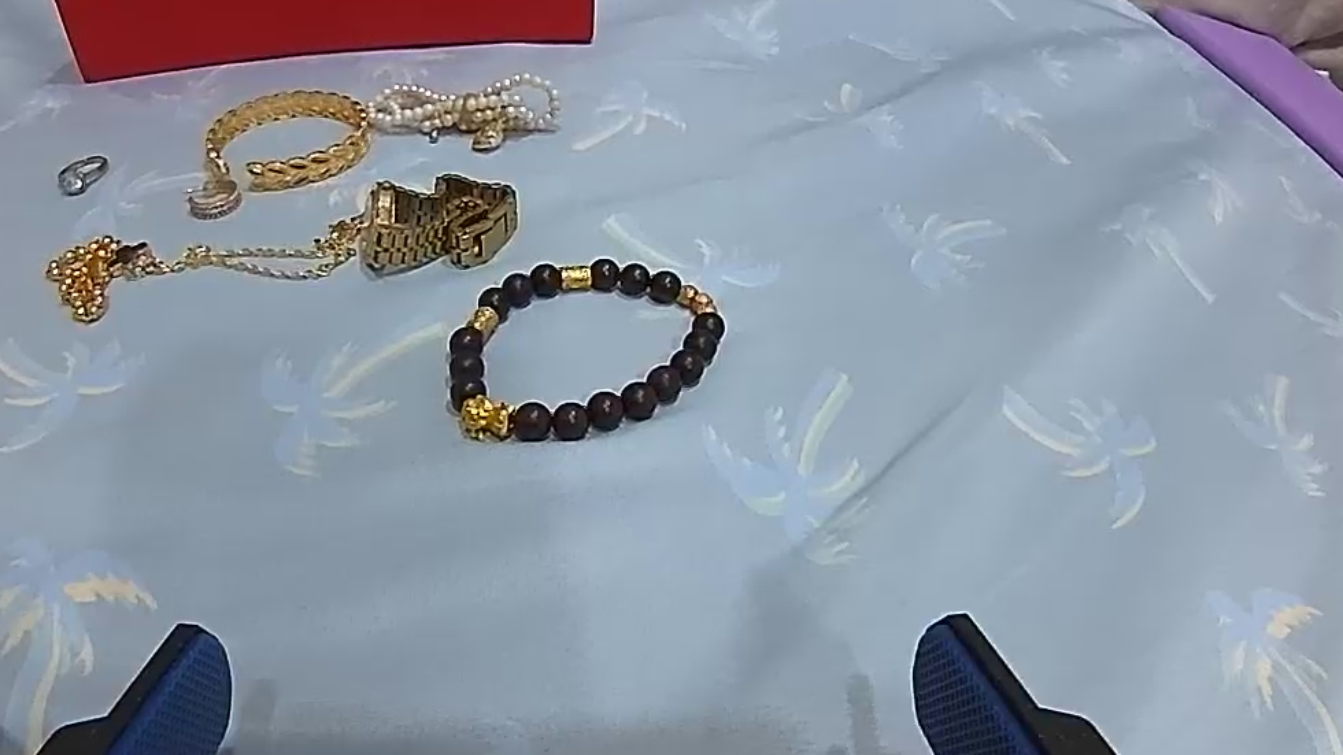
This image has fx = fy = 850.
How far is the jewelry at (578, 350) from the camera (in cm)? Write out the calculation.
True span ≈ 6.2 cm
Endpoints: (450, 350), (717, 350)
Span in pixels = 717 − 450 = 267 px
Depth = focal length × true span ÷ span in pixels = 850 × 6.2 ÷ 267 = 19.7 cm
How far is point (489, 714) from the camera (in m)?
0.14
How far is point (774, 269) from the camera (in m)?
0.23
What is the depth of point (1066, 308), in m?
0.22
